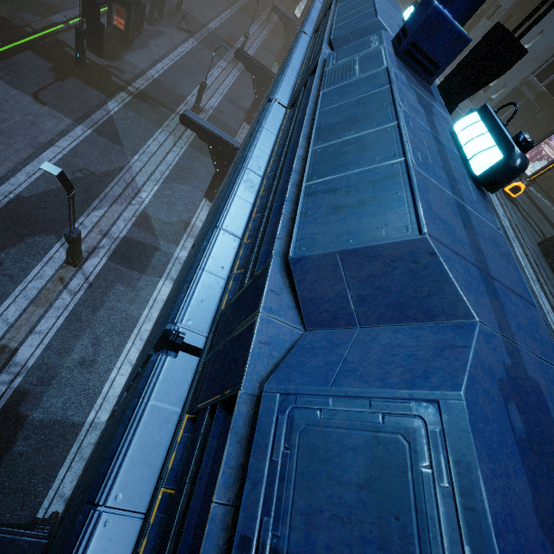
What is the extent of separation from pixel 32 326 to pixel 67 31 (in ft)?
82.8

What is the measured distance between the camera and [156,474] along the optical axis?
2296 mm

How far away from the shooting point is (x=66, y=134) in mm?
17269

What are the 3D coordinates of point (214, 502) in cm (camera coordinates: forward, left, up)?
(133, 29, -105)

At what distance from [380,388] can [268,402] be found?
565mm

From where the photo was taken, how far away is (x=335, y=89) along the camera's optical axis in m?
3.96

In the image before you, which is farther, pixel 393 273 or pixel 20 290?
pixel 20 290

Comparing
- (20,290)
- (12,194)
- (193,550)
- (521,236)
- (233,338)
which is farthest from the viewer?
(12,194)

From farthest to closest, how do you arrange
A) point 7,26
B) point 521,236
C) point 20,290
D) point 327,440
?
1. point 7,26
2. point 20,290
3. point 521,236
4. point 327,440

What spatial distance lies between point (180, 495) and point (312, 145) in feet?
10.7

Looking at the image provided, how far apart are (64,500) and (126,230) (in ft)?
40.0

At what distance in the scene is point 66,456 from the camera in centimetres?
1067

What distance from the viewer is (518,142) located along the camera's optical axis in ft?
9.16

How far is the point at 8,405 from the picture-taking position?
34.6ft

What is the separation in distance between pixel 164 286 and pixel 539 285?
15964mm

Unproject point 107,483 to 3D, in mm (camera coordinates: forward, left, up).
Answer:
(2131, 1256, -1533)

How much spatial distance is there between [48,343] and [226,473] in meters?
14.3

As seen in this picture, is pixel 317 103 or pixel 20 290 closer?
pixel 317 103

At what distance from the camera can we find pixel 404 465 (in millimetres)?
1131

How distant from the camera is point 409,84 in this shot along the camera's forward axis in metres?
3.83

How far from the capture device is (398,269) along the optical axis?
183 cm

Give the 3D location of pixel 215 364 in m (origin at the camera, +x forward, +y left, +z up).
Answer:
(2.29, 0.49, -0.70)

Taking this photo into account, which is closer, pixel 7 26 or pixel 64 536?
pixel 64 536
